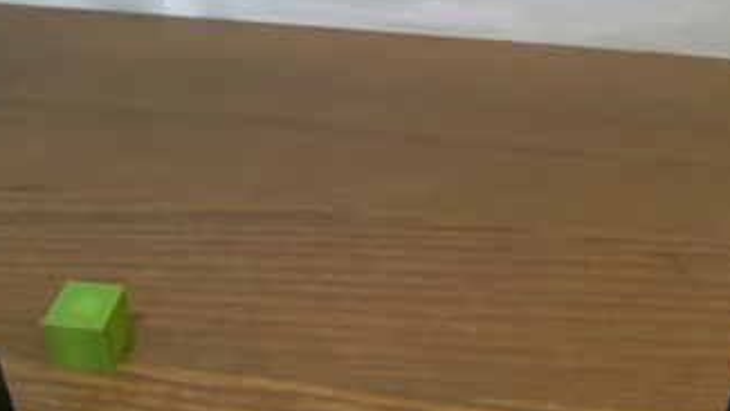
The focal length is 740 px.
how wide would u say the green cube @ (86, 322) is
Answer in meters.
about 0.035 m
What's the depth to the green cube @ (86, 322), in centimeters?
about 30.2 cm
